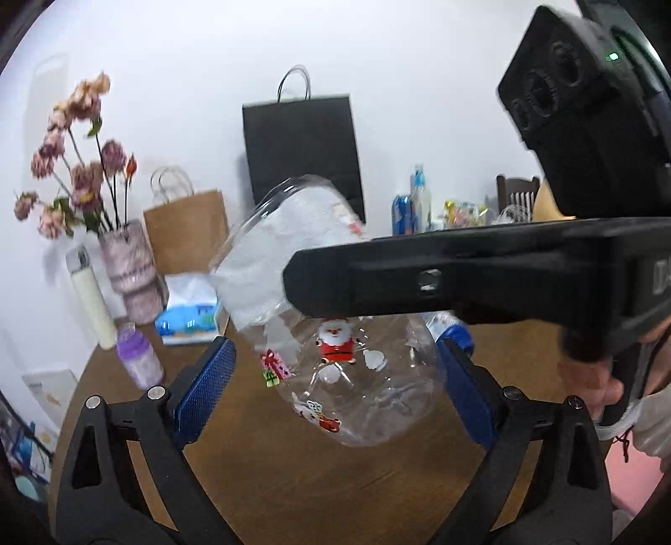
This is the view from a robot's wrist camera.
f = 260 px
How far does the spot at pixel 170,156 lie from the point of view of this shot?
49.8 centimeters
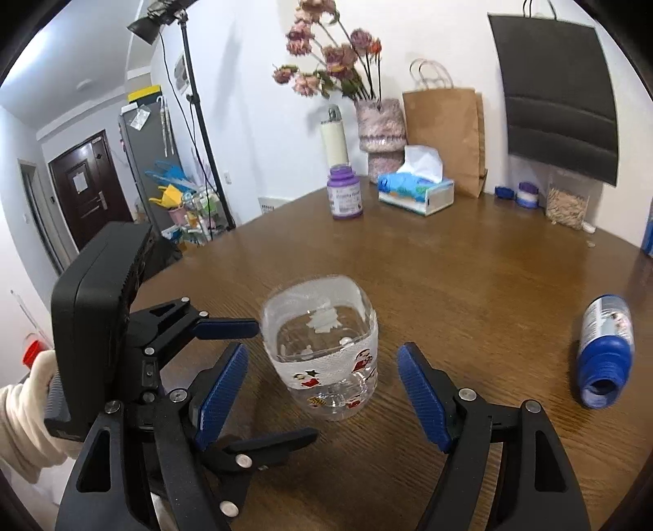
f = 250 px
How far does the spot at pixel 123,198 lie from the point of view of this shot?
299.5 centimeters
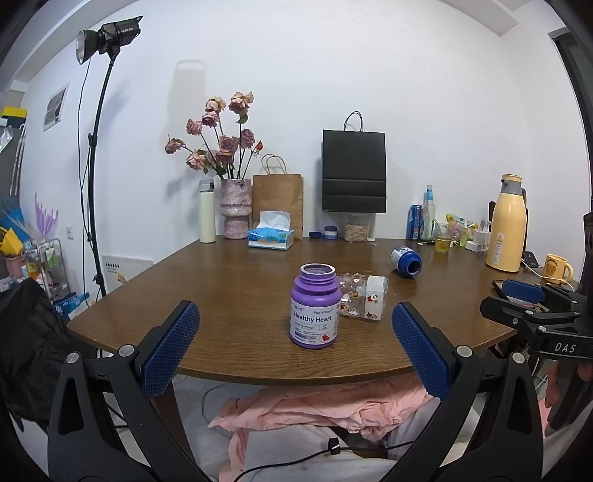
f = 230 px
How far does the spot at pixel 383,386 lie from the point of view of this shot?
29.7 centimeters
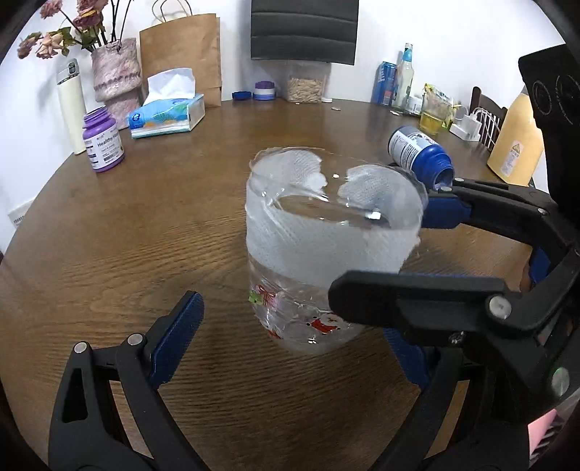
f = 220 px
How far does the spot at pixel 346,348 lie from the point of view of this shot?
12.0 centimeters
